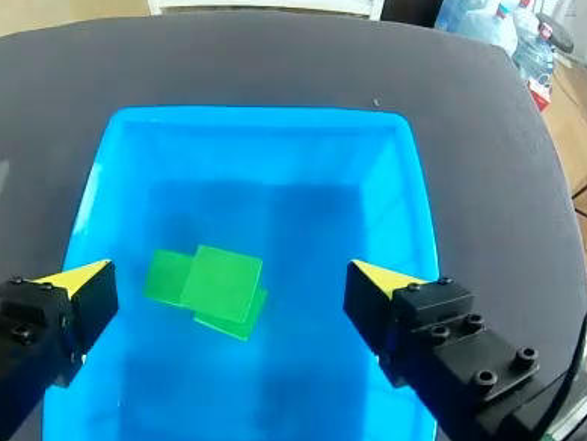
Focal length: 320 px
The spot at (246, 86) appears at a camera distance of 25.6 cm.
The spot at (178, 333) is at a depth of 18.0 cm.
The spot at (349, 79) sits 26.7 cm from the camera.
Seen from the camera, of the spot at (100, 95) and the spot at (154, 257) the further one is the spot at (100, 95).
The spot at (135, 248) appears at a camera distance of 18.3 cm.
